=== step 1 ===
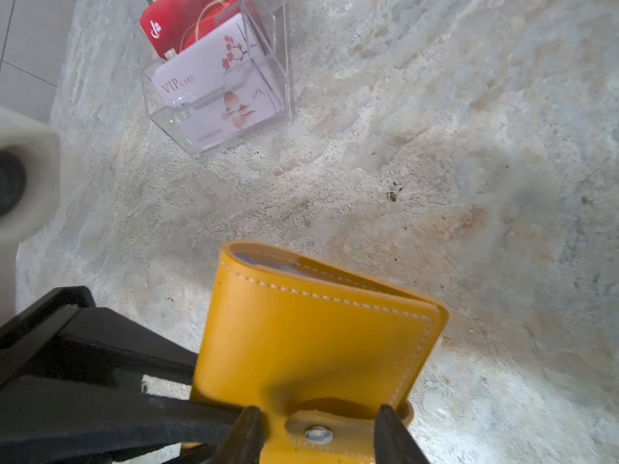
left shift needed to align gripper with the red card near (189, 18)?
Yes
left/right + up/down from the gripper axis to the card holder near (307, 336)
0.1 cm to the left, then 2.6 cm up
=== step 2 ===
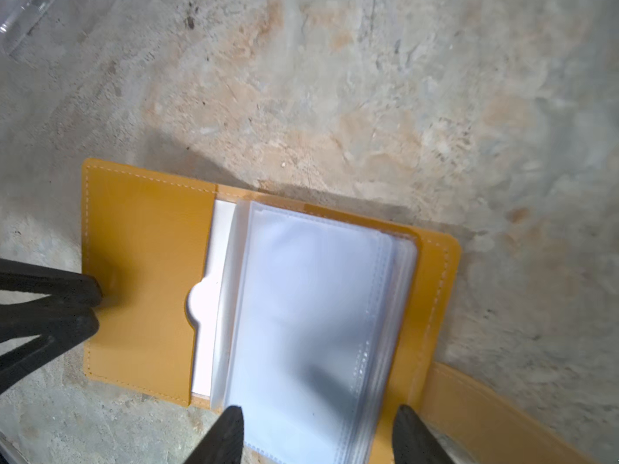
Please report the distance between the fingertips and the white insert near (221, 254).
7.2 cm
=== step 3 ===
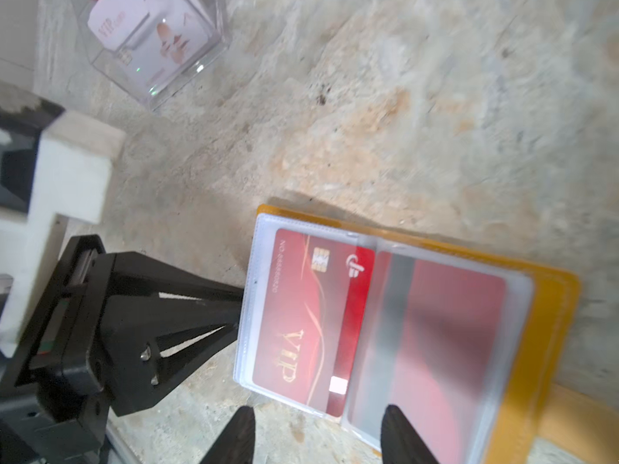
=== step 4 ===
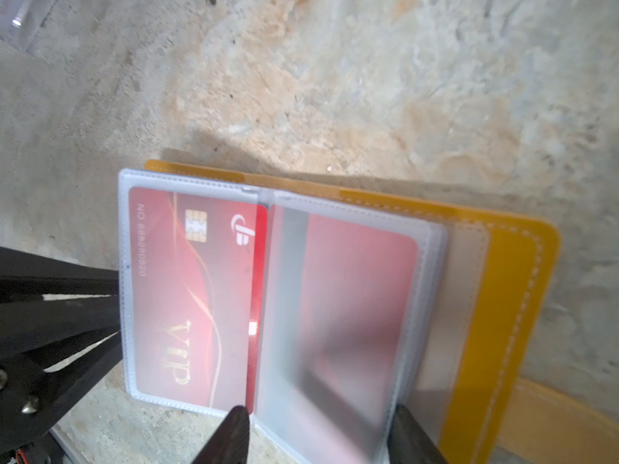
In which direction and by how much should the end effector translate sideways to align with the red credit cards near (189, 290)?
4.8 cm to the left
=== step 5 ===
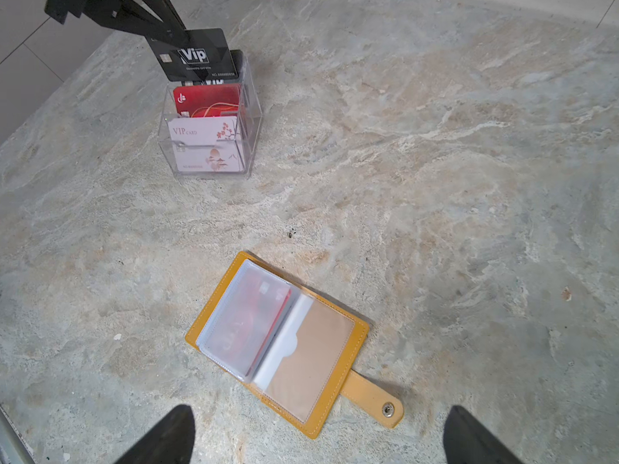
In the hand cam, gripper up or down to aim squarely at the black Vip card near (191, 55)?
Up
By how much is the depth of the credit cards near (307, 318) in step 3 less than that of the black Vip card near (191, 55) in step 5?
17.9 cm
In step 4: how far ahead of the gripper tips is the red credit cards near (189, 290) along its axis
3.8 cm
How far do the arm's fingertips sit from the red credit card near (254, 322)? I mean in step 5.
20.3 cm
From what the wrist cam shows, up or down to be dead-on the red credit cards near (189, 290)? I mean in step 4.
Up
